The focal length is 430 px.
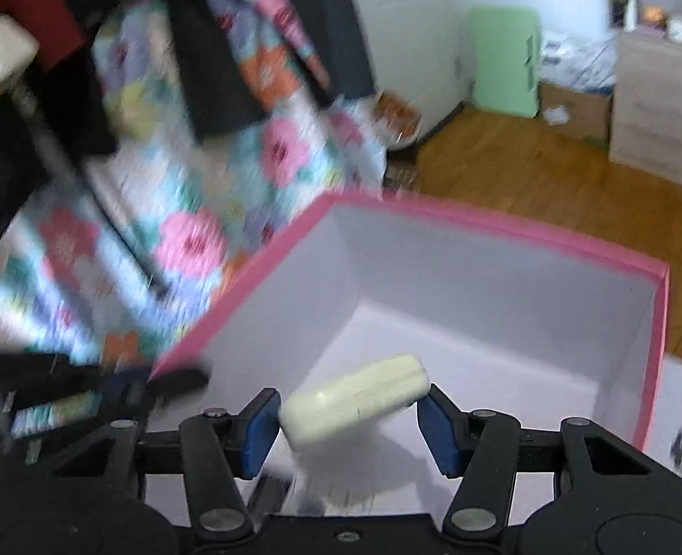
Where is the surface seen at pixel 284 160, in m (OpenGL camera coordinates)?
(-0.137, 0.282, -0.994)

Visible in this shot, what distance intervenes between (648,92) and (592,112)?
1.112ft

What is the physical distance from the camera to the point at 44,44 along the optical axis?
1.293 feet

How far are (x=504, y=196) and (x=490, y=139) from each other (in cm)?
48.5

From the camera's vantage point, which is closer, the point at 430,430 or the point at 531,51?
the point at 430,430

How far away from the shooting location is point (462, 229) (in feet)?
0.713

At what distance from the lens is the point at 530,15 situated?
5.266 ft

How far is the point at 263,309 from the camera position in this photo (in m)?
0.238

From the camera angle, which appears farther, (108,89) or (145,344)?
(145,344)

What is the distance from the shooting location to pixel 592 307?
192 millimetres

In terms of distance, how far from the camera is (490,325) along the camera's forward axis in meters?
0.255

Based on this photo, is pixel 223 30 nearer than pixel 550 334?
No

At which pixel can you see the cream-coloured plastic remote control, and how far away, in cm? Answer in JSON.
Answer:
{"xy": [355, 400], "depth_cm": 12.1}

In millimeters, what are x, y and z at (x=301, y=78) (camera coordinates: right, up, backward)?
(-93, 465, -921)

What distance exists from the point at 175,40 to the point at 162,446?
0.862m

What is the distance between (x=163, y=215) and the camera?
744 mm

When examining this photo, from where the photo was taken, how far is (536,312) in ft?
0.728

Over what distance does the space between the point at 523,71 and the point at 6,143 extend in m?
2.152
